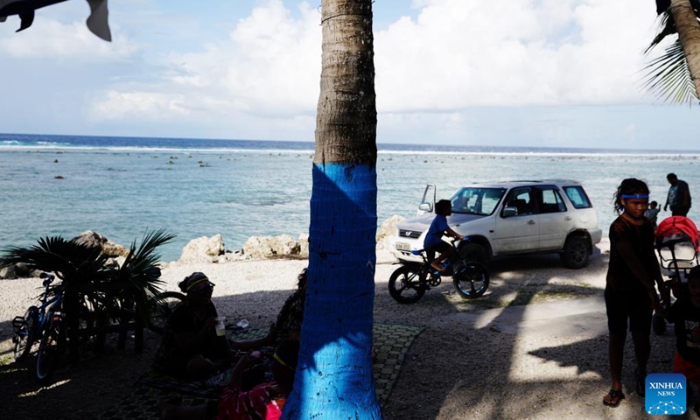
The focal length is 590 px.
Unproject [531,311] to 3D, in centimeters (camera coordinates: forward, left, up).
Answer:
(862, -264, -147)

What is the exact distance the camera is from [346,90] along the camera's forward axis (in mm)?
3729

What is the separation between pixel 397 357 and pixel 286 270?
7016mm

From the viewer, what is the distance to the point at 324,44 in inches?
150

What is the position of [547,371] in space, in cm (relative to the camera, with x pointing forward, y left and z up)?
(585, -194, -159)

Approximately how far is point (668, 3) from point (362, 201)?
4.27 meters

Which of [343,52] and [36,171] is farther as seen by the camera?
[36,171]

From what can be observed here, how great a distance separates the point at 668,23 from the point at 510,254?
5546mm

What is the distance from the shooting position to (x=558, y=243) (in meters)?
12.0

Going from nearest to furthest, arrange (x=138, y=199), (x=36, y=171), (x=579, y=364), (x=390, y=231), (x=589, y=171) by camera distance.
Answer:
(x=579, y=364) < (x=390, y=231) < (x=138, y=199) < (x=36, y=171) < (x=589, y=171)

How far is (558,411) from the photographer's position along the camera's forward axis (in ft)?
15.9

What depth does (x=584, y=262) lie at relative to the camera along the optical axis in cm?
1226

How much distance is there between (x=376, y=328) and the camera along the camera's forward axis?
7.54 m

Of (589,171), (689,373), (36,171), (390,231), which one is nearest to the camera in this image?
(689,373)

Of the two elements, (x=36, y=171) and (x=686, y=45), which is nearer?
(x=686, y=45)

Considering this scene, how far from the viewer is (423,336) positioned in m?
7.20

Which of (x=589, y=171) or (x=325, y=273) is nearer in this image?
(x=325, y=273)

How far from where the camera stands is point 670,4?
5.56 metres

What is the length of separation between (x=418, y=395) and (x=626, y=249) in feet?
7.26

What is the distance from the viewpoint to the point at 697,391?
5.03 metres

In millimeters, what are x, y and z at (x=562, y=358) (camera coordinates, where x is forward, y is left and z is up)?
(6211, -2220, -1552)

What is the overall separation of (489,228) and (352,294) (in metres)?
7.72

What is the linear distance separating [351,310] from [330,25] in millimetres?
1811
